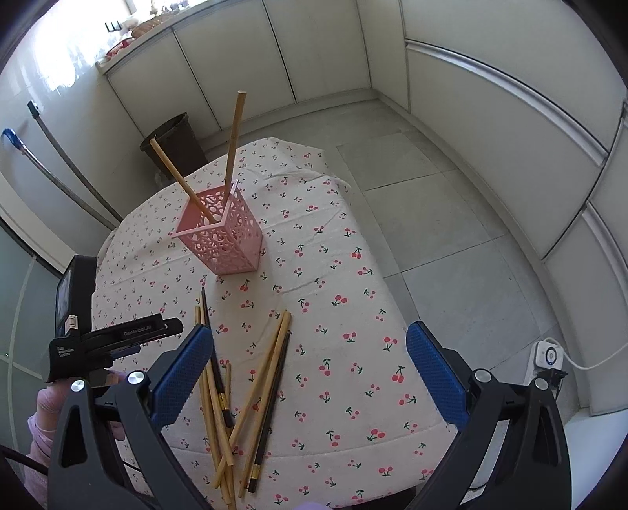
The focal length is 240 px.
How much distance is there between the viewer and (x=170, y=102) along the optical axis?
83.8cm

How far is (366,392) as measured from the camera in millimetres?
211

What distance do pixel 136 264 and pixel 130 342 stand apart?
0.323m

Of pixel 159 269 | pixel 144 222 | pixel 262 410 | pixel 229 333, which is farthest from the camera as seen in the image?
pixel 144 222

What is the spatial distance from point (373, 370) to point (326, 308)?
8.9 cm

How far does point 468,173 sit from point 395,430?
774mm

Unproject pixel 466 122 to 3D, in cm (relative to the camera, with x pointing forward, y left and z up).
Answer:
(49.1, -44.0, 38.3)

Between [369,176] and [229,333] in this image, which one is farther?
[369,176]

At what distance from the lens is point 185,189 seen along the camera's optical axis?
0.276 m

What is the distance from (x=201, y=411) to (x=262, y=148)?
0.497 metres

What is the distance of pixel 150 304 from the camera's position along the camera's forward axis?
1.110 ft

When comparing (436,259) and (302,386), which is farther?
(436,259)

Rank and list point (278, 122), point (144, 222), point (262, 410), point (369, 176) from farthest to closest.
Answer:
point (278, 122)
point (369, 176)
point (144, 222)
point (262, 410)

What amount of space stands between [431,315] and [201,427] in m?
0.485

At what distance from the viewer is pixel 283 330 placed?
0.863 ft

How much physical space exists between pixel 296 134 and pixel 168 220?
794 millimetres

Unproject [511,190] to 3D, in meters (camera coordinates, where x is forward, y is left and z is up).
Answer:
(0.425, -0.500, 0.171)

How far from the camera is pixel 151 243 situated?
0.408m

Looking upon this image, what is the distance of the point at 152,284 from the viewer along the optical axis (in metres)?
0.362

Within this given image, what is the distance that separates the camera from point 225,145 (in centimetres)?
111.4

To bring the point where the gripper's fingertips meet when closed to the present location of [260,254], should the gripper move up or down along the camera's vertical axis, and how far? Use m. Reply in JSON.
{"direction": "up", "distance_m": 0.043}

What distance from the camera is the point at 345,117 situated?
1015mm

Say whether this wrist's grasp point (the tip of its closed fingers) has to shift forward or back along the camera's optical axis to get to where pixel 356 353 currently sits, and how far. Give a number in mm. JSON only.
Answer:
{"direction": "forward", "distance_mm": 106}

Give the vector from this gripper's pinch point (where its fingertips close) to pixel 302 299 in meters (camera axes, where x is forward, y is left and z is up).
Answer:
(0.155, 0.009, -0.011)

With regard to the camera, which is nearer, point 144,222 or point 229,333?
point 229,333

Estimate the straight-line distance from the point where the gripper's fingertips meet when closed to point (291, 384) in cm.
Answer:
14.4

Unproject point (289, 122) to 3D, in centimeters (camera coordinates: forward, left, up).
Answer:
(110.0, 10.5, 70.2)
